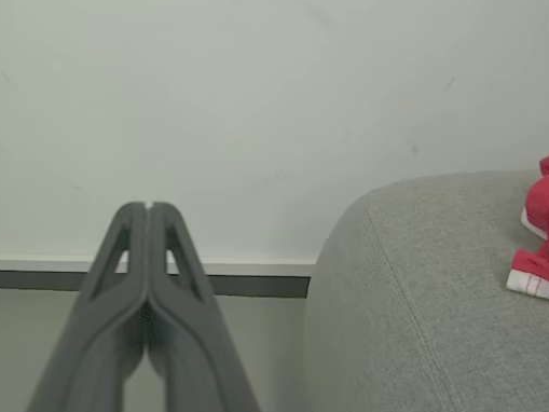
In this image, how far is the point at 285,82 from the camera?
70.1cm

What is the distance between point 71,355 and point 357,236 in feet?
1.39

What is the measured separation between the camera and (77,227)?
793mm

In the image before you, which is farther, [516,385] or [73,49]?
[73,49]

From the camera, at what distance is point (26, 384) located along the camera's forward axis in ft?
2.24

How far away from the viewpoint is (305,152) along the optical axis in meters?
0.75

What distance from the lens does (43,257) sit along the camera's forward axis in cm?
81.8

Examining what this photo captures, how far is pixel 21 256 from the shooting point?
2.674ft

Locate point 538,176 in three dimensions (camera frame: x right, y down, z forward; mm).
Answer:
(214, -26, 491)

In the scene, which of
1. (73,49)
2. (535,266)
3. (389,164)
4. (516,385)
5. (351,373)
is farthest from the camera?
(389,164)

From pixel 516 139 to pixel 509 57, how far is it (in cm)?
11.3

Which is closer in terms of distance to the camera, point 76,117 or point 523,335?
point 523,335

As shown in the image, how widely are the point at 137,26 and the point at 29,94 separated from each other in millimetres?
184

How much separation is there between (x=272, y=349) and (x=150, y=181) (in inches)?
11.78

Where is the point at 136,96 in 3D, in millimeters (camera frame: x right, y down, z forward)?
(-187, -150, 694)

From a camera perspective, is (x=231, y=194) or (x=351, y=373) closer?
(x=351, y=373)

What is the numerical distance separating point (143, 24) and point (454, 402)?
54.0 cm

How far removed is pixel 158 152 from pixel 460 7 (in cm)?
41.7

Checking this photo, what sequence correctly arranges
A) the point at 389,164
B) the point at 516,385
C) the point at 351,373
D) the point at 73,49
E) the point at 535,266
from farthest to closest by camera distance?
the point at 389,164
the point at 73,49
the point at 351,373
the point at 535,266
the point at 516,385

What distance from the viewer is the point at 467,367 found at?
0.33 m

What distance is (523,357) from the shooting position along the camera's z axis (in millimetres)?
324

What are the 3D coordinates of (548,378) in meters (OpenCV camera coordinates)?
(0.138, 0.089, 0.310)

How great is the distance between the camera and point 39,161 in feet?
2.40
